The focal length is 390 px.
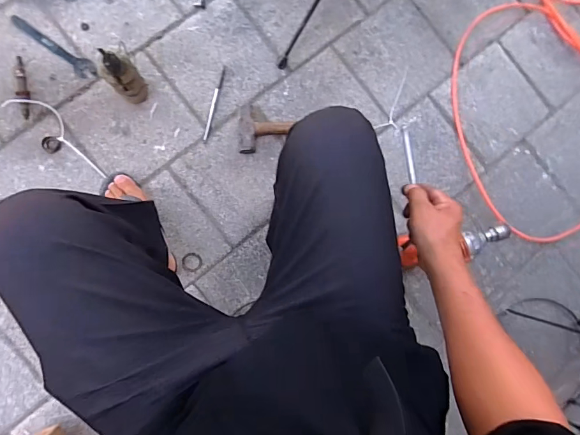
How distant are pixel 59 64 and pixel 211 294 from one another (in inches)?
24.56

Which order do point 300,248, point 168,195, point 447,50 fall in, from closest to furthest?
point 300,248
point 168,195
point 447,50

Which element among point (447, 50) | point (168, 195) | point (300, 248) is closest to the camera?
point (300, 248)

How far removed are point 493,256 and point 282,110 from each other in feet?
2.12

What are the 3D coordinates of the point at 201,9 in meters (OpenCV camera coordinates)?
(-0.212, -0.497, 0.927)

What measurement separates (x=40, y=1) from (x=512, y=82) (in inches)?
45.54

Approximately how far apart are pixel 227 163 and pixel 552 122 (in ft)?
2.79

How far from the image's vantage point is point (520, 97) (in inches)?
39.88

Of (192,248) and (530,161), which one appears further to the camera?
(530,161)

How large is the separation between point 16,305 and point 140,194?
492mm

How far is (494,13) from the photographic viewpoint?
39.87 inches

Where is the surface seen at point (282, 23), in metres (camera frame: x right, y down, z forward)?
(-0.017, -0.474, 0.949)

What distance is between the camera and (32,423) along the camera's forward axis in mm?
833

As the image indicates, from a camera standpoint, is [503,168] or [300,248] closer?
[300,248]

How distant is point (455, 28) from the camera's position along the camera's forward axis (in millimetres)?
999

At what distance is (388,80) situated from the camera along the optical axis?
38.71 inches

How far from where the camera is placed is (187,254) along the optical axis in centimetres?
90.3

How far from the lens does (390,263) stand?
0.50m

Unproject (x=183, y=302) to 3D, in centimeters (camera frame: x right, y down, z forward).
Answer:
(-13.3, 10.6, 48.6)

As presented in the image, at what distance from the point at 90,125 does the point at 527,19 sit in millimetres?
1134

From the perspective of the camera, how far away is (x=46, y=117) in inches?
34.19

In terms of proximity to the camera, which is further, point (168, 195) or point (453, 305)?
point (168, 195)

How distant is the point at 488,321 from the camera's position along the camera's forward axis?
463mm
